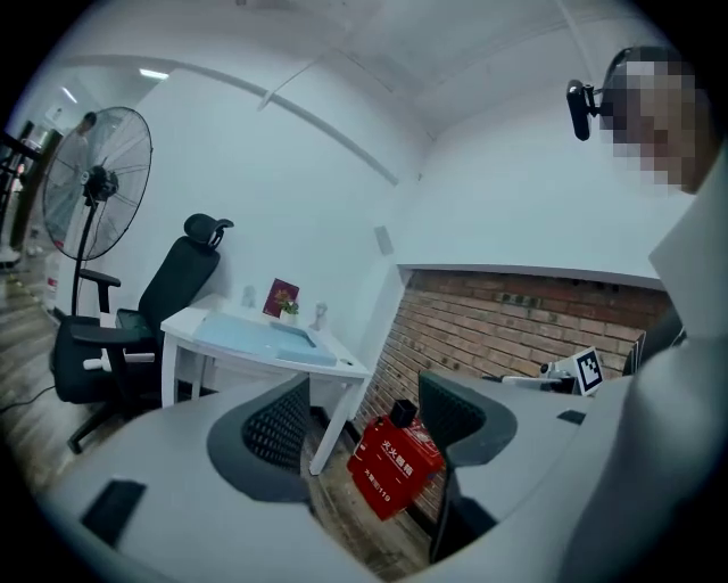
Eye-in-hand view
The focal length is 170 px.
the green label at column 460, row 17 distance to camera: Not found
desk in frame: Yes
